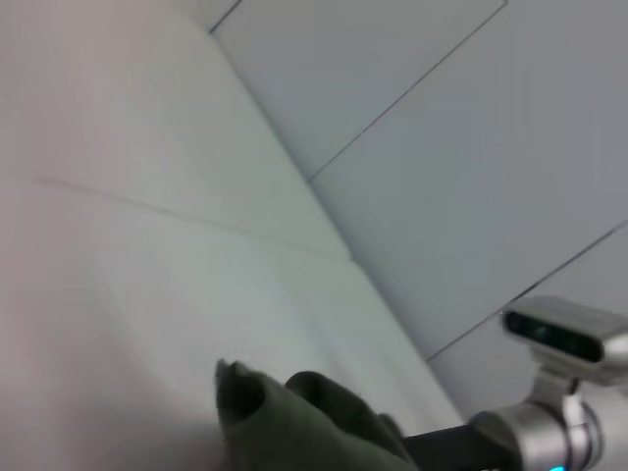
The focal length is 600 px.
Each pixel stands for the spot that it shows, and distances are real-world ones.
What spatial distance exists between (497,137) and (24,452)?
839 mm

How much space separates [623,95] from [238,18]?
719mm

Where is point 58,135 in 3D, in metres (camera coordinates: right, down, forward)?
(-0.219, -0.091, 0.530)

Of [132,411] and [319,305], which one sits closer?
[132,411]

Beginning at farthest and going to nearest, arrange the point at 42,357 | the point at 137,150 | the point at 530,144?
the point at 530,144 > the point at 137,150 > the point at 42,357

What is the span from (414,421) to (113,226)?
0.446 metres

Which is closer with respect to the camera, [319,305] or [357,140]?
[319,305]

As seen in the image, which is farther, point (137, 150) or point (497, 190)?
point (497, 190)

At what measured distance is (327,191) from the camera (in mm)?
1091

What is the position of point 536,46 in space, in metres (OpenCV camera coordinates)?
(0.359, -0.304, 0.949)

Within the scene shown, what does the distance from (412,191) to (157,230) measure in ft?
1.850

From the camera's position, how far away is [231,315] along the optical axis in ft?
1.836

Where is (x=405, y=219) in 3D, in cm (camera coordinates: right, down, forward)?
(16.7, -3.5, 101.7)

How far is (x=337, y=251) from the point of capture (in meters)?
0.953

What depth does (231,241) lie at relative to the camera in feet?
2.192

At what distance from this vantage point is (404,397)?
0.770 metres

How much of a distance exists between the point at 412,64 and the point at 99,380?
82.8cm

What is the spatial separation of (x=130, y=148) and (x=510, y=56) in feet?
2.112

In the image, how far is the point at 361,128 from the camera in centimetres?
107.2

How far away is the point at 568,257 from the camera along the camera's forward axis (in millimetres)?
900

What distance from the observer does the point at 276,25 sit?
1.167m

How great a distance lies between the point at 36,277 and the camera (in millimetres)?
396

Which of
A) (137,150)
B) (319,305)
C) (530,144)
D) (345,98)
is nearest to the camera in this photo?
(137,150)
